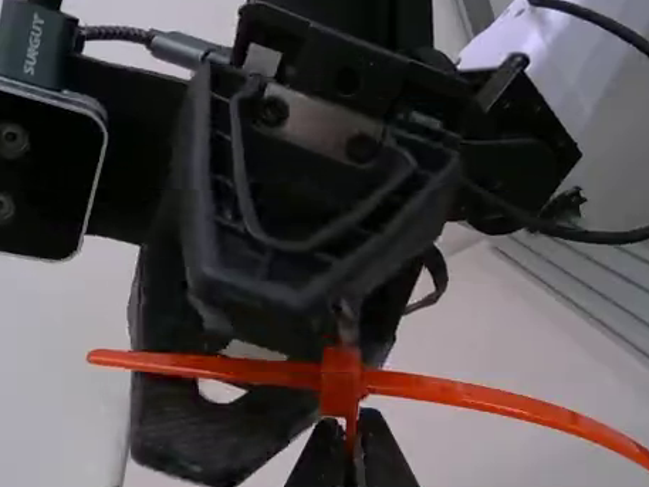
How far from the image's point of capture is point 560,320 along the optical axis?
717mm

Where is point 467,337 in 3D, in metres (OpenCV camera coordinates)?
(0.201, 0.131, 0.769)

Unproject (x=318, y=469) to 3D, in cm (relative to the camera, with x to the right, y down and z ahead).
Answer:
(-0.1, 2.9, 7.2)

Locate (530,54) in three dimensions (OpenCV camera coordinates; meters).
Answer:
(0.091, -0.083, 0.240)

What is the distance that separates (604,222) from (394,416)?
59.4cm

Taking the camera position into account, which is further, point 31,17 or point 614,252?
point 614,252

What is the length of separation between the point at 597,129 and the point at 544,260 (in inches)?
12.64

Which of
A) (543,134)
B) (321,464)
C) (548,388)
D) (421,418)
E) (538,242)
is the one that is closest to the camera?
(321,464)

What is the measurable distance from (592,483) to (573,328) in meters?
0.23

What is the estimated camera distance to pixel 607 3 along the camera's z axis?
0.26 metres

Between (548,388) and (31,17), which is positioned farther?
(548,388)

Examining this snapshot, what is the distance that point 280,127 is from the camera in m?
0.13

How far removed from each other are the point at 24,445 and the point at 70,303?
0.822 ft

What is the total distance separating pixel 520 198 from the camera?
22.9 cm

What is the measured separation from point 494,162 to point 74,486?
2.412ft

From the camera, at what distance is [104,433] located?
86.8cm

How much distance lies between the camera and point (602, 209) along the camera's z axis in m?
1.01

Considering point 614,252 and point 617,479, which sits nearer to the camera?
point 617,479

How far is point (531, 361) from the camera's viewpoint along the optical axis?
0.68 m

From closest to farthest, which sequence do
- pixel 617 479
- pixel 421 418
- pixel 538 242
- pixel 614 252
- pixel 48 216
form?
pixel 48 216 → pixel 617 479 → pixel 421 418 → pixel 614 252 → pixel 538 242

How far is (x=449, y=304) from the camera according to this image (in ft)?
2.82

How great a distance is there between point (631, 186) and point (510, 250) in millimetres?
331

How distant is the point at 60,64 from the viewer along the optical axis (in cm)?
14.4
